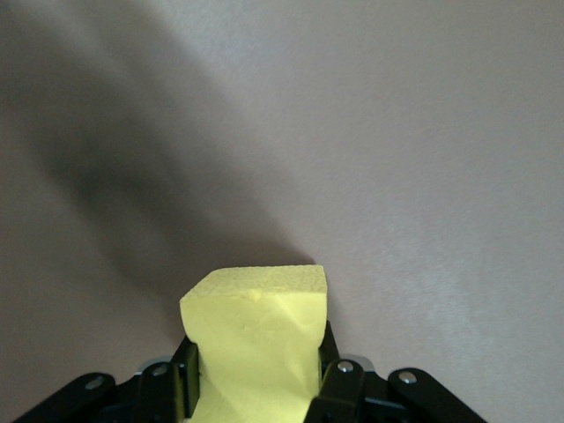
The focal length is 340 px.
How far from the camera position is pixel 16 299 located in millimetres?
202

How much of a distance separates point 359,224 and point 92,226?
6.13 inches

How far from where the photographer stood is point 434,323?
0.19 metres

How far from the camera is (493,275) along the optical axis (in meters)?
0.19

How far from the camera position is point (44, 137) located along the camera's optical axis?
0.20 meters

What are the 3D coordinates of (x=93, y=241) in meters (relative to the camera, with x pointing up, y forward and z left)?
(-0.017, 0.200, 0.112)

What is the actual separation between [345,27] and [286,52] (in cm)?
3.6

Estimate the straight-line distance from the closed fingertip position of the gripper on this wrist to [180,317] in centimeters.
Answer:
6.0

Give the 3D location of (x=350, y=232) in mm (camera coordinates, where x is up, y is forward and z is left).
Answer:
(-11, 193, -37)

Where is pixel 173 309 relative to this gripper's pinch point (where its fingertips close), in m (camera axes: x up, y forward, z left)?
(0.003, 0.034, 0.054)

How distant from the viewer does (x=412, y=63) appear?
0.19 m

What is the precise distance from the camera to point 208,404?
135mm

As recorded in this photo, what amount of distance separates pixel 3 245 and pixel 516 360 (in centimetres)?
30.6

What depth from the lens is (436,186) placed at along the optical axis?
0.19 meters

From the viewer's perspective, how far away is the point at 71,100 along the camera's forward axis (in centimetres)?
20.0

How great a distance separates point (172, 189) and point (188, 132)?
34 millimetres

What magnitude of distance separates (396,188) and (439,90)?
0.06m

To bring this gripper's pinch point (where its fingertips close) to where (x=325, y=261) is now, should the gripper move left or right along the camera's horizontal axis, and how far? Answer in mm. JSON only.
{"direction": "right", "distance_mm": 34}

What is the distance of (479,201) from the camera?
190mm

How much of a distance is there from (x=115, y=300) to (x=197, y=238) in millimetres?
62

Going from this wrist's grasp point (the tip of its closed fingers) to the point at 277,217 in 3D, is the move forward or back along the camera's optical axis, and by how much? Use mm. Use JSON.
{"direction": "forward", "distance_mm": 31}

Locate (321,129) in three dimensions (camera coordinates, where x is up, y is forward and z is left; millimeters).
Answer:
(48, 194, -21)
